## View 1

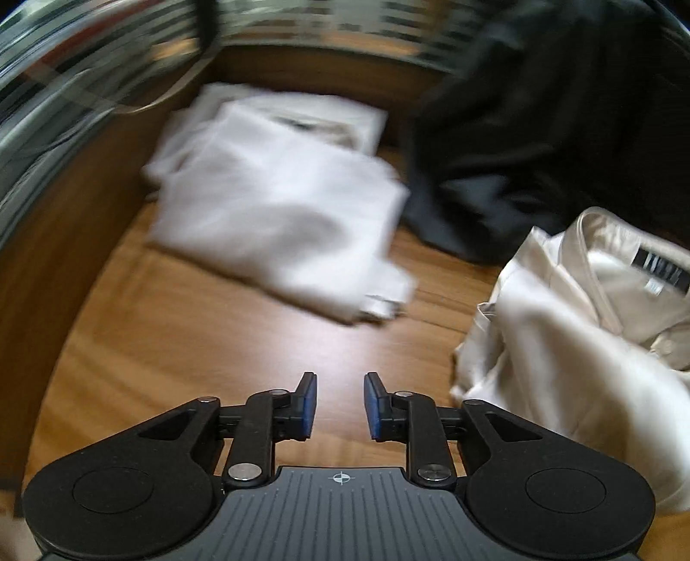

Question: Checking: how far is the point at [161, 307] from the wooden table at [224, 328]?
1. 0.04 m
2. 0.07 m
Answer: 2.

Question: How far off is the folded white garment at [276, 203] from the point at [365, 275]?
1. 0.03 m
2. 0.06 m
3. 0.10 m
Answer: 3.

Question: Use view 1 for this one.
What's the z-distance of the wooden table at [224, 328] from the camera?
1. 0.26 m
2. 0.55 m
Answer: 1.

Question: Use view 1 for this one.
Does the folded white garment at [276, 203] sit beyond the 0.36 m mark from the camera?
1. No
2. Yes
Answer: 1.

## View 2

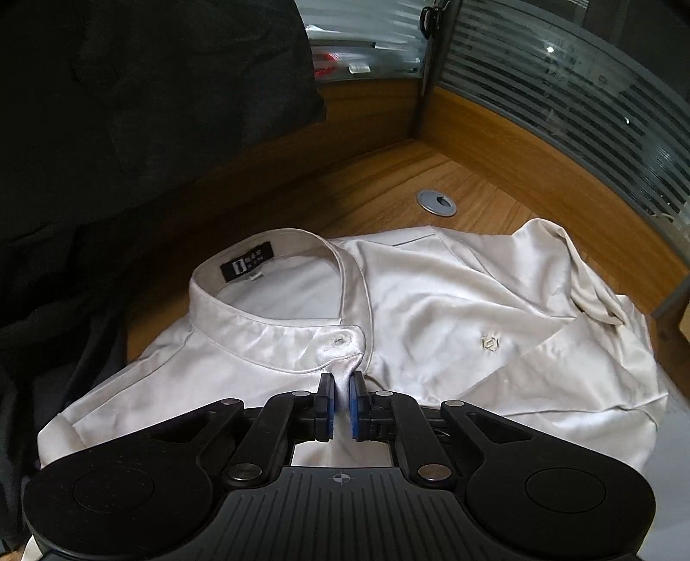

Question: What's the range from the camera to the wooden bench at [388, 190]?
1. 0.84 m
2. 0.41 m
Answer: 2.

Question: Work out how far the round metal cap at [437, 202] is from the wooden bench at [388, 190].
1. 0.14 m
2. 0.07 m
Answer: 2.

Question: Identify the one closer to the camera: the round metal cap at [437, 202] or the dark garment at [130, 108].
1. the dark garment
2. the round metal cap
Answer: 1.

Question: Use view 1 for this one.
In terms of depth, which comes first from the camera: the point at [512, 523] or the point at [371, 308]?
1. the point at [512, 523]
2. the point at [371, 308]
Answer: 1.

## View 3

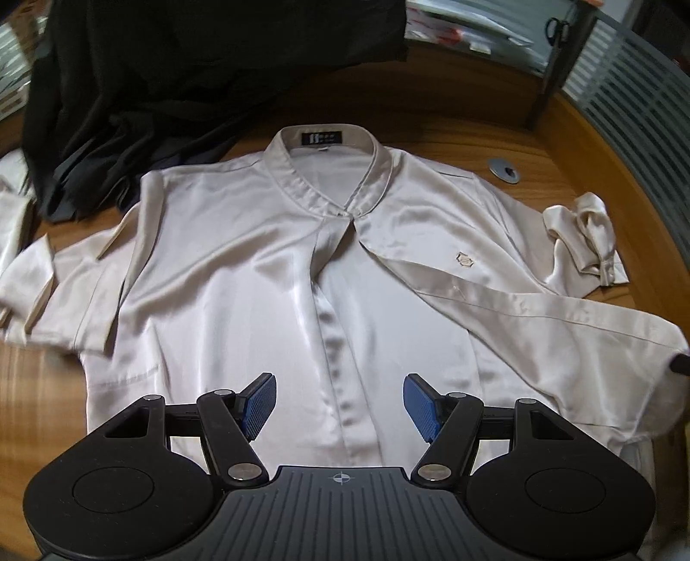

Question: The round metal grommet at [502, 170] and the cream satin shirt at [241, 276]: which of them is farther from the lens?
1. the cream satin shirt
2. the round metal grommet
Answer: 2.

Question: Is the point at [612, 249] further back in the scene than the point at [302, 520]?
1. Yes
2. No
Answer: 1.

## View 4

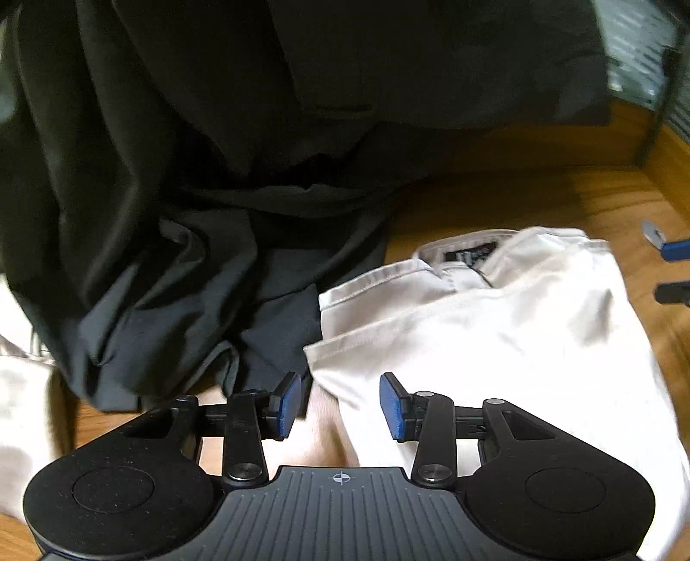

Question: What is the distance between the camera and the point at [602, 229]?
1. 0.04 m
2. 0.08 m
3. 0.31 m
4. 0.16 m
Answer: 3.

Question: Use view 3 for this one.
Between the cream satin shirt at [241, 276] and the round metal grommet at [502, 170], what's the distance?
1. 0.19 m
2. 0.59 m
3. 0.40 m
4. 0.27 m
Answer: 3.

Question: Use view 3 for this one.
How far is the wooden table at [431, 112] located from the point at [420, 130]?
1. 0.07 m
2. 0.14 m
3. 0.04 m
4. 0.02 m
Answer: 1.

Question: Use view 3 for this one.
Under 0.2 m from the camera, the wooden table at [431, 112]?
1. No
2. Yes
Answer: 1.

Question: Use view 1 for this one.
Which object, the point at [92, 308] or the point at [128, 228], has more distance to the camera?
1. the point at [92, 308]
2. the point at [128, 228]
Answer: 2.

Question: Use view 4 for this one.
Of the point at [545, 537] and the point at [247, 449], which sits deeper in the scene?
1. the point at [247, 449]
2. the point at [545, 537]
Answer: 1.

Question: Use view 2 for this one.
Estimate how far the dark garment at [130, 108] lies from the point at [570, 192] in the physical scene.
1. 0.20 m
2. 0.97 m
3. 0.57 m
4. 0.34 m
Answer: 3.

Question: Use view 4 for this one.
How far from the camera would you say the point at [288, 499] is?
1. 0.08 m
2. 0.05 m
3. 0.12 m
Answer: 2.

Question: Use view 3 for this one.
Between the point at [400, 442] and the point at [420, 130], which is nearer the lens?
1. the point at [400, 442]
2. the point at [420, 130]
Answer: 1.

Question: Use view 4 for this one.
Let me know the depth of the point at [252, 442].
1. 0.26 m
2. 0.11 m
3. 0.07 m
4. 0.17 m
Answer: 3.

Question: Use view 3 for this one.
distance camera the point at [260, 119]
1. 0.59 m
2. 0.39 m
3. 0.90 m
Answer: 2.

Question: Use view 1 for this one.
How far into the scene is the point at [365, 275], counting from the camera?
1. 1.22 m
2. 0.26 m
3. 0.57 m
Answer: 2.

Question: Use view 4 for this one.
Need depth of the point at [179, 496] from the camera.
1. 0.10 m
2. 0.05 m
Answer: 2.

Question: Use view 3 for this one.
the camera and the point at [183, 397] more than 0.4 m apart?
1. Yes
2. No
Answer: 2.

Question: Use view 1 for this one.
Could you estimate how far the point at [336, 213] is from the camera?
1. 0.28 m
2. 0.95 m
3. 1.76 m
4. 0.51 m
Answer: 1.

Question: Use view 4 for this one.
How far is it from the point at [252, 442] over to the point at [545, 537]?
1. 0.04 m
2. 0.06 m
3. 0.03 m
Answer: 2.

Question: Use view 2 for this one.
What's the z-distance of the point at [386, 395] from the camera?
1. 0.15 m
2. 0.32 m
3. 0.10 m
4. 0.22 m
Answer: 3.

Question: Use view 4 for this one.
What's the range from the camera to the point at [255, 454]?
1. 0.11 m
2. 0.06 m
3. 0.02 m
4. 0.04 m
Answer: 2.

